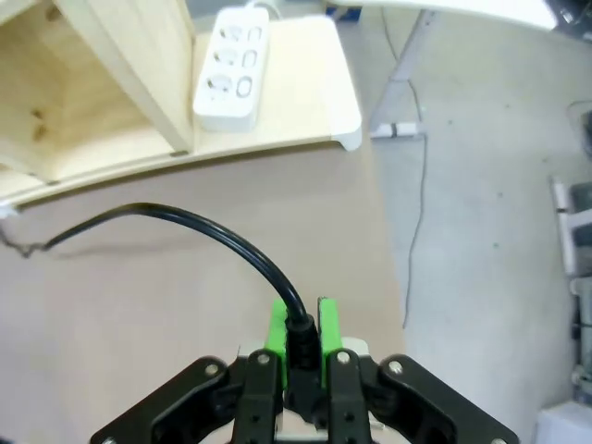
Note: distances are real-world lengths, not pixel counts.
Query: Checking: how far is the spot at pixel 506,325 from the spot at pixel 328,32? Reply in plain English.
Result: As the crow flies, the spot at pixel 506,325 to the spot at pixel 328,32 is 1.426 metres.
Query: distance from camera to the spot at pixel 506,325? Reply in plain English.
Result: By my estimate, the spot at pixel 506,325 is 1.268 metres from the camera.
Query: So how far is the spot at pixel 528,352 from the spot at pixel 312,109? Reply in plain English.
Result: The direct distance between the spot at pixel 528,352 and the spot at pixel 312,109 works out to 1.549 metres.
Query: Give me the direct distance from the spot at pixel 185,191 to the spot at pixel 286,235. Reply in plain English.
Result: The distance separating the spot at pixel 185,191 and the spot at pixel 286,235 is roughly 0.146 metres.
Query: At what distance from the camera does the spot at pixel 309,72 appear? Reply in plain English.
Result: Looking through the camera, the spot at pixel 309,72 is about 0.402 metres away.
